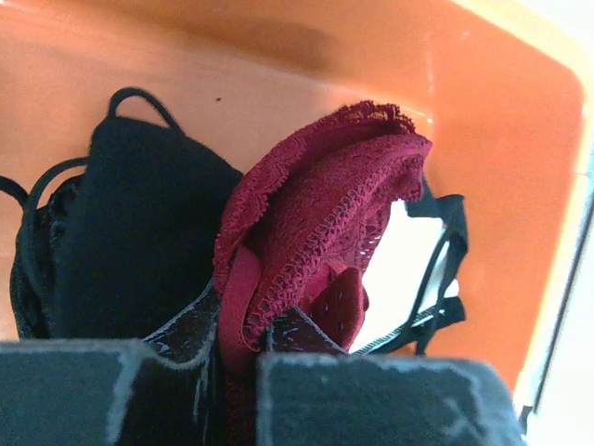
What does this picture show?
A gripper holds a dark red lace-trimmed piece of fabric above an orange bin containing black fabric items with straps or loops and something white.
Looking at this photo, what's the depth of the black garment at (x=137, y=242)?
Around 15.4 cm.
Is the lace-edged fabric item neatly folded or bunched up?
It is bunched up.
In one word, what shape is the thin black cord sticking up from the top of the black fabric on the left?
Loop
